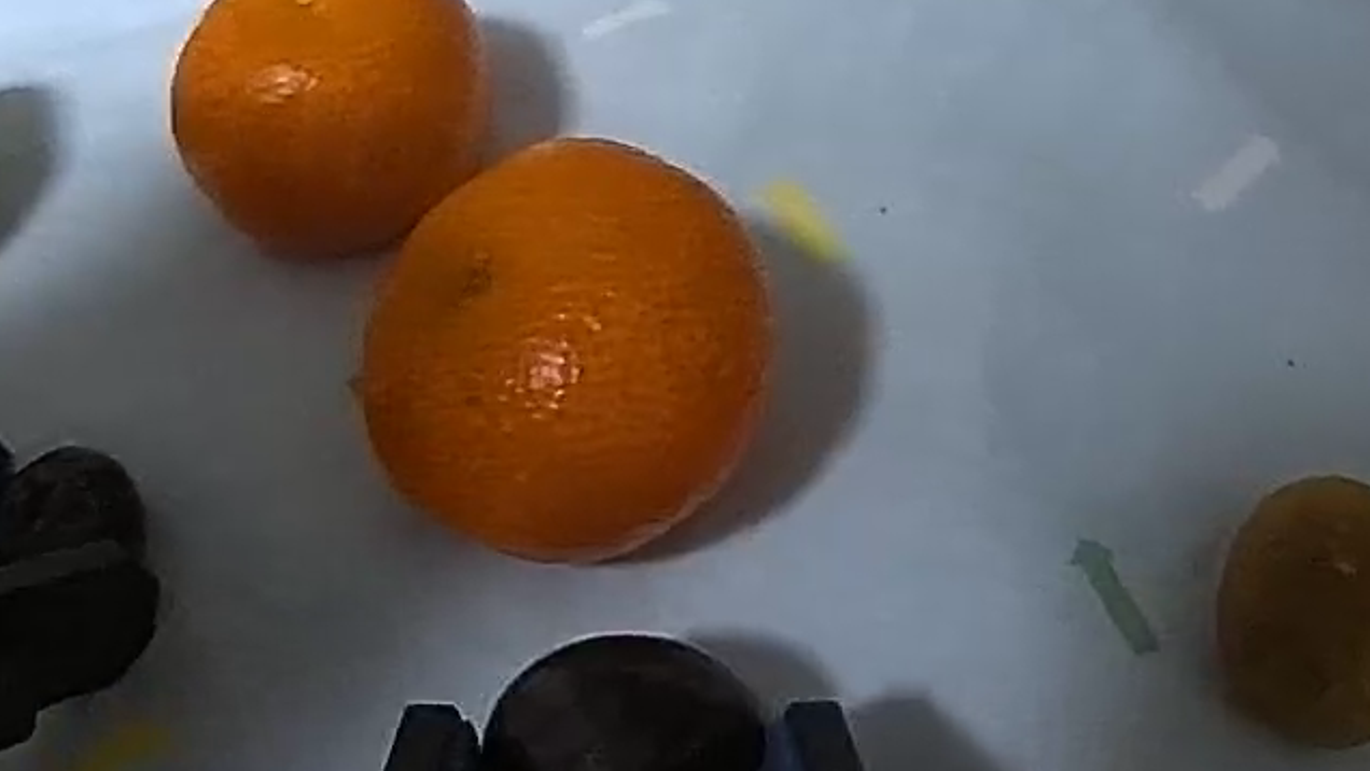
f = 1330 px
**What's smaller in real life, the orange at 571,326 or the glossy dark fruit at 619,752?**
The glossy dark fruit

**In the camera's frame, what displacement brings the orange at 571,326 to where the glossy dark fruit at 619,752 is? Give left/right, up/down and forward/back. I need it in mm.**
Right 5 mm, down 39 mm, back 12 mm

